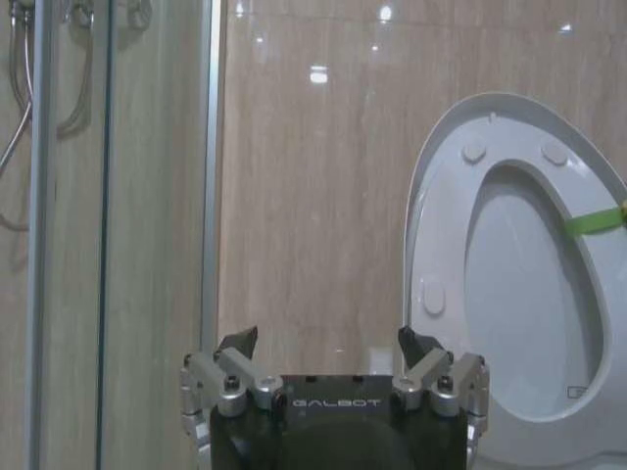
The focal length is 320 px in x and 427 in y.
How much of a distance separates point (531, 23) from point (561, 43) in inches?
3.40

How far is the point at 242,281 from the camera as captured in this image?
0.807 metres

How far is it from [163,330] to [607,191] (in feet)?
2.656

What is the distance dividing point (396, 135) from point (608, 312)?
0.506 metres

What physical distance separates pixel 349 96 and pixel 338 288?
0.371 m

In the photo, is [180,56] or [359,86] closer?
[180,56]

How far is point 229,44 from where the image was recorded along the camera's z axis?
0.821m

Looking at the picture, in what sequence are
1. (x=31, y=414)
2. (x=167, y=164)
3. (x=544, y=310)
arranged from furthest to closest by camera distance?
1. (x=167, y=164)
2. (x=544, y=310)
3. (x=31, y=414)

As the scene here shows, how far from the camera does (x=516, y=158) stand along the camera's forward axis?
1.741 feet

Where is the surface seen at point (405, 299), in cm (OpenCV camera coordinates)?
(12.8, 6.5, 45.6)

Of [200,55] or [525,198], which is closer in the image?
[525,198]

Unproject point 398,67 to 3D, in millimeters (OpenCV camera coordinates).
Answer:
(214, -333, 818)

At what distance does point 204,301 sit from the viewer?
790 mm

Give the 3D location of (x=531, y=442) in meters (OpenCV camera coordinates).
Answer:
(0.303, 0.214, 0.439)

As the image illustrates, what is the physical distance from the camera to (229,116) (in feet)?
2.675

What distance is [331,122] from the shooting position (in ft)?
2.678

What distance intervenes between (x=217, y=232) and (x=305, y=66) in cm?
39.4

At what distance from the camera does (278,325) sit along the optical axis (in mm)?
805

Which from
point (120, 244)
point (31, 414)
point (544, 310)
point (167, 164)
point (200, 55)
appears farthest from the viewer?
point (200, 55)

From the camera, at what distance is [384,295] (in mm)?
807

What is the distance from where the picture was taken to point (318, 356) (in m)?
0.804

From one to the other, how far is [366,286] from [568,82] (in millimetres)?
651

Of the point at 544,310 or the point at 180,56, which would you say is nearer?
the point at 544,310
